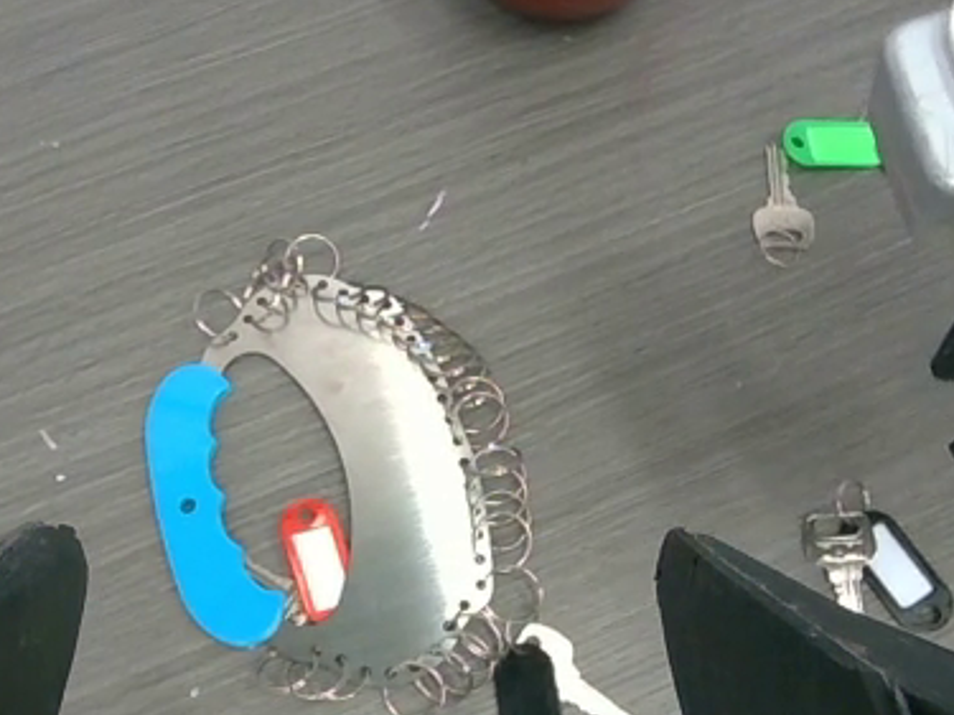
1. To stop the black-tagged key at column 527, row 685 from being pushed sideways into the red-tagged key at column 314, row 533, which side of the black-tagged key at column 527, row 685 should a stopper go on, left or right, as the camera sees it?
(A) right (B) left
B
2. If the camera image is displayed rotated a half-turn, which side, left or right, would the green-tagged key at column 815, row 143 be on relative to the black-tagged key at column 527, row 685?
(A) left (B) right
A
3. If a level laser beam moves downward across the image from its top, which of the black-tagged key at column 527, row 685 or the green-tagged key at column 815, row 143 does it cross first?
(A) the green-tagged key (B) the black-tagged key
A
4. Which direction, right or left from the camera's perspective, does the green-tagged key at column 815, row 143 travel if someone pushes it directly away from the red-tagged key at column 314, row 533?
(A) left (B) right
B
